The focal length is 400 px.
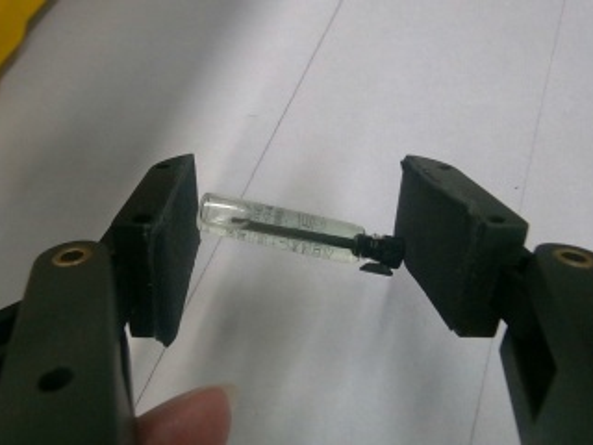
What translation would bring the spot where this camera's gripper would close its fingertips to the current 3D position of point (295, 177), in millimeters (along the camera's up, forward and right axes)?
(12, 39, 1)

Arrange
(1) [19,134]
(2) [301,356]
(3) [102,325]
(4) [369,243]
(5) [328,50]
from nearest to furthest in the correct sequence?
(3) [102,325] → (4) [369,243] → (2) [301,356] → (1) [19,134] → (5) [328,50]

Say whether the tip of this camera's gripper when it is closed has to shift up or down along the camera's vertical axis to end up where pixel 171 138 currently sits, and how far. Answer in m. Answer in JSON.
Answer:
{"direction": "up", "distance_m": 0.027}

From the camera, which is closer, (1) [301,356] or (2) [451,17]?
(1) [301,356]

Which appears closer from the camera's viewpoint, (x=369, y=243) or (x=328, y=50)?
(x=369, y=243)

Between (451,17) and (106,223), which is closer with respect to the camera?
(106,223)

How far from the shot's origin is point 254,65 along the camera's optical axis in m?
0.165

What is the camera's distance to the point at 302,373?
12.1cm

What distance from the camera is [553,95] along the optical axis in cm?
16.8

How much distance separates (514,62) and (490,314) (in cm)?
13.2

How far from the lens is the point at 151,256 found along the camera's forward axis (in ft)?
0.250

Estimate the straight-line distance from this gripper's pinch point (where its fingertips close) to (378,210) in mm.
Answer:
47

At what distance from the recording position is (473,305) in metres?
0.086

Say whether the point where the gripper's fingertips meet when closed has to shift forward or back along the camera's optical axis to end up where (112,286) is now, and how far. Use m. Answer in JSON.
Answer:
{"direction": "back", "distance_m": 0.041}

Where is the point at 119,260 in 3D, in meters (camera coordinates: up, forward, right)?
(-0.008, 0.077, -0.035)

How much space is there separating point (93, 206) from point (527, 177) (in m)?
0.157

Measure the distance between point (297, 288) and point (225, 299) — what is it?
0.077 ft

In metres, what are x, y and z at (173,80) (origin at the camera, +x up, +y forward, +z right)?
(0.058, 0.160, -0.050)

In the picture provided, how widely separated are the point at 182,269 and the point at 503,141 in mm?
130

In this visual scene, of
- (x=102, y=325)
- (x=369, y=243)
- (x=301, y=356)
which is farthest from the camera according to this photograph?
(x=301, y=356)

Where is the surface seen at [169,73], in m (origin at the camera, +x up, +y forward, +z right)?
(0.061, 0.161, -0.052)

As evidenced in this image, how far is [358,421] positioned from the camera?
117 millimetres

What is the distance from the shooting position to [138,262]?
7.7 centimetres

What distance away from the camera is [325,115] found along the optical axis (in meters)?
0.157

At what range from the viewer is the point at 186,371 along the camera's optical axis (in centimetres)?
11.9

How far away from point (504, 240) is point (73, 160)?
0.142 meters

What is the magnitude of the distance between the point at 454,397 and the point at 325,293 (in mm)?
48
